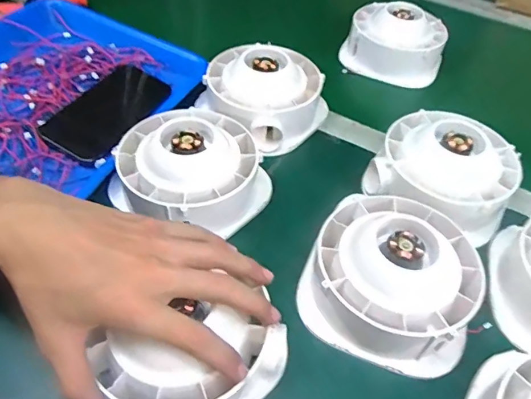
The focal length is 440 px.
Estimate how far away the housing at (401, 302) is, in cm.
35.9
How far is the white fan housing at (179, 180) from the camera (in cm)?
41.8
